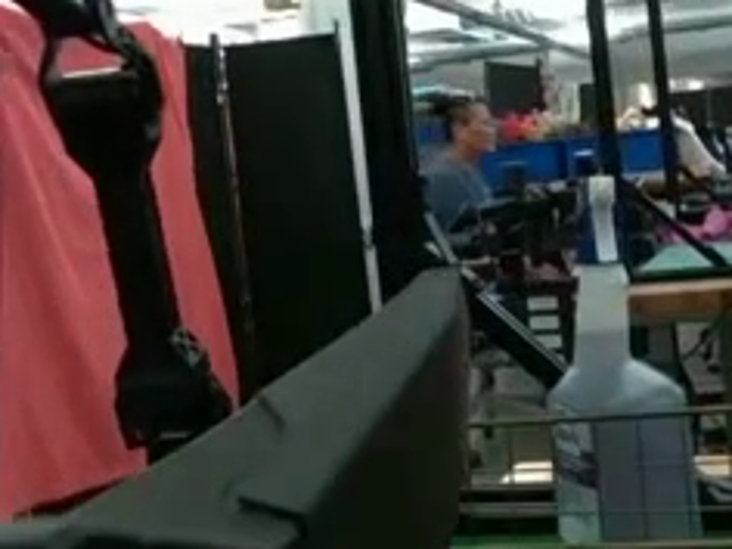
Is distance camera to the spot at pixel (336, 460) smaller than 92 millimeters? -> yes
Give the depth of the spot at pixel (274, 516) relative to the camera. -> Somewhere near 62 millimeters.
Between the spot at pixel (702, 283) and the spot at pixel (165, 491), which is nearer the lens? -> The nearer one is the spot at pixel (165, 491).
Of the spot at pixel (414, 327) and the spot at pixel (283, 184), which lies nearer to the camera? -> That would be the spot at pixel (414, 327).
